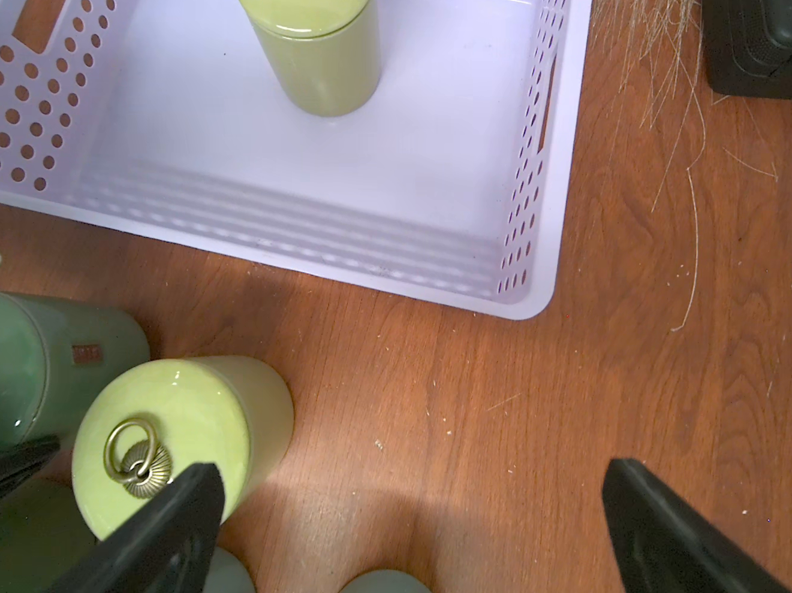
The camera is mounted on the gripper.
Query: Would a person carrying the round yellow-green lid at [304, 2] over to the basket at [141, 130] have to move it toward the right or the left side of the photo?
Result: left
Query: Which way, left or right, should the round yellow-green lid be dragged across the image to reach the tea canister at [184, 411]?
Result: left
Query: To get to the basket at [141, 130], which way along the depth axis does the tea canister move, closer to the camera or farther from it?
Result: farther
Query: vertically in the picture, does the tea canister go down or up to reach the basket at [141, 130]?
Result: up
